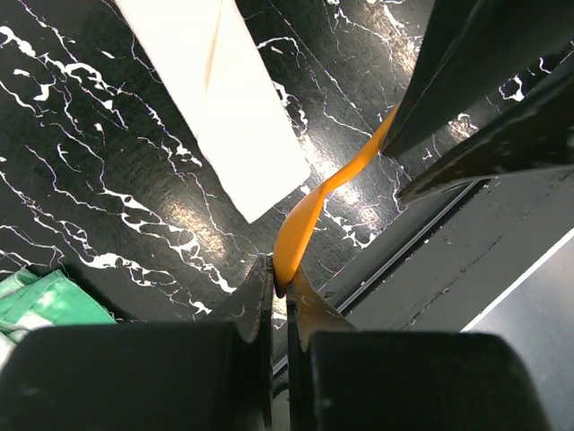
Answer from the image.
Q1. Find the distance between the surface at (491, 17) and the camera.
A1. 7.2 centimeters

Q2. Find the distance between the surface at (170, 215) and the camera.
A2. 32.6 centimeters

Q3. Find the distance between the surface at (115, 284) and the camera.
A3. 33.3 centimeters

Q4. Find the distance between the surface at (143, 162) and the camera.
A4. 31.0 centimeters

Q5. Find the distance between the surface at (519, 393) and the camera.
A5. 3.1 centimeters

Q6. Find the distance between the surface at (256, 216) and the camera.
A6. 30.7 centimeters

